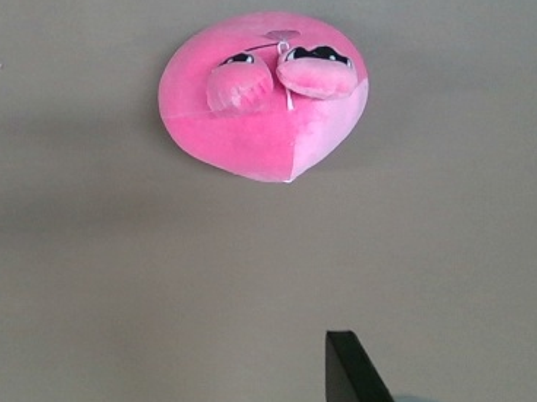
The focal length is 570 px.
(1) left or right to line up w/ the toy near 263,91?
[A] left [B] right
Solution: [B] right
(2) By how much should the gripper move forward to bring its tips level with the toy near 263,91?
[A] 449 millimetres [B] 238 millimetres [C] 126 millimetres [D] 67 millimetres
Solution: [B] 238 millimetres
